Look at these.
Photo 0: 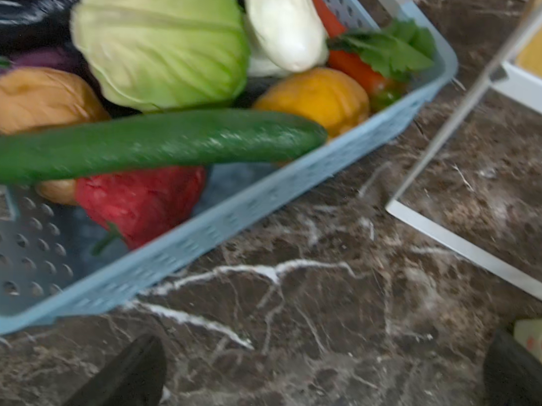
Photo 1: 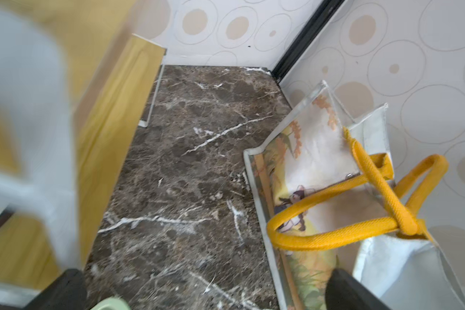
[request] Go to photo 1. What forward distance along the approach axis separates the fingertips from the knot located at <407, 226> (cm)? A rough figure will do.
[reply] approx. 14cm
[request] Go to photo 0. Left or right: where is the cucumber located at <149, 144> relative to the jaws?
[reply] left
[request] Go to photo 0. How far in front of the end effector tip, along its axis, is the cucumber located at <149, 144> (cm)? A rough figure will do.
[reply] approx. 10cm
